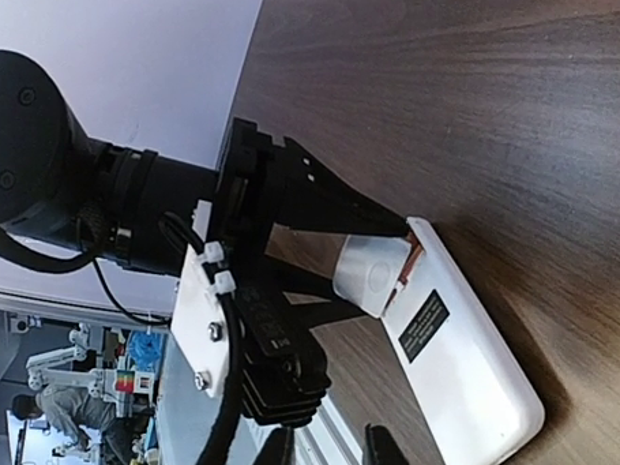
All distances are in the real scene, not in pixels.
The segment joining point [60, 439] and point [515, 32] has a length of 439.0 cm.
Point [199, 408] and point [202, 314] sit about 52.1 cm from each other.
The camera sees point [530, 447] at a depth of 16.6 cm.
